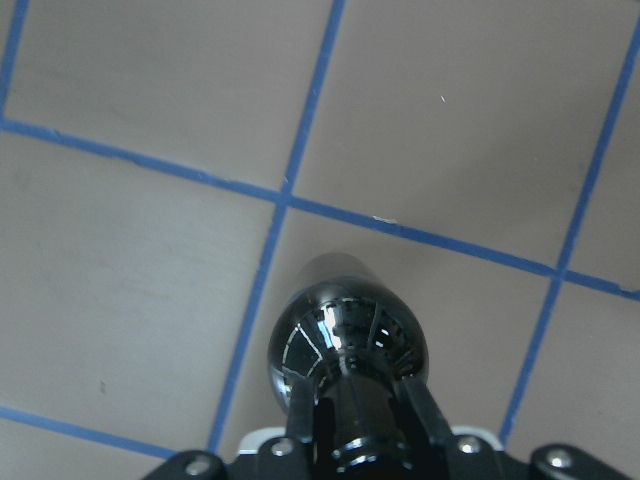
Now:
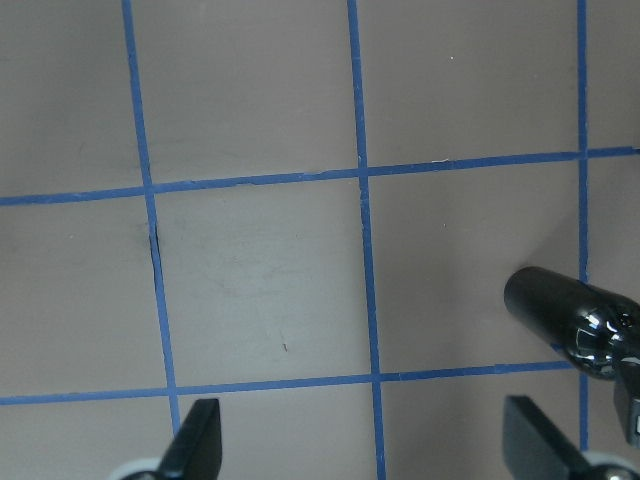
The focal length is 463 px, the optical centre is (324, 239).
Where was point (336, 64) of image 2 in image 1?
[295, 51]
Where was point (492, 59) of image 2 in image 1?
[489, 118]
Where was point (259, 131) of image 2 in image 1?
[168, 98]
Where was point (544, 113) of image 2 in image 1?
[529, 207]
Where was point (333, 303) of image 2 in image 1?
[187, 353]
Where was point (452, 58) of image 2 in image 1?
[441, 98]
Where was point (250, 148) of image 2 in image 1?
[148, 116]
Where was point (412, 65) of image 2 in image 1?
[389, 88]
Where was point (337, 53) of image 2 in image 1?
[301, 38]
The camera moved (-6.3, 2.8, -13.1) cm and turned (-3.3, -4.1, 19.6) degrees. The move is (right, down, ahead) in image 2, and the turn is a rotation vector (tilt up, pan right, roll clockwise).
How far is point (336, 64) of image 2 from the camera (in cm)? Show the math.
In image 1: (295, 51)
Lens distortion: small
With the camera's turn undone = (295, 51) rotated by (3.3, 4.1, -19.6) degrees = (260, 37)
Disparity in x = 260 - 336 = -76 px
Pixels from centre = 260 - 324 = -64 px
Depth = (focal length × move right - pixels from centre × move ahead) / disparity = (463 × (-6.3) - (-64) × (-13.1)) / (-76) = (-2916.9 - 838.4) / (-76) = -3755.3 / (-76) = 49.4 cm
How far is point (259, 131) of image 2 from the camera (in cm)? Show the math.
In image 1: (168, 98)
Lens distortion: small
With the camera's turn undone = (168, 98) rotated by (3.3, 4.1, -19.6) degrees = (159, 128)
Disparity in x = 159 - 259 = -100 px
Pixels from centre = 159 - 324 = -165 px
Depth = (focal length × move right - pixels from centre × move ahead) / disparity = (463 × (-6.3) - (-165) × (-13.1)) / (-100) = (-2916.9 - 2161.5) / (-100) = -5078.4 / (-100) = 50.8 cm
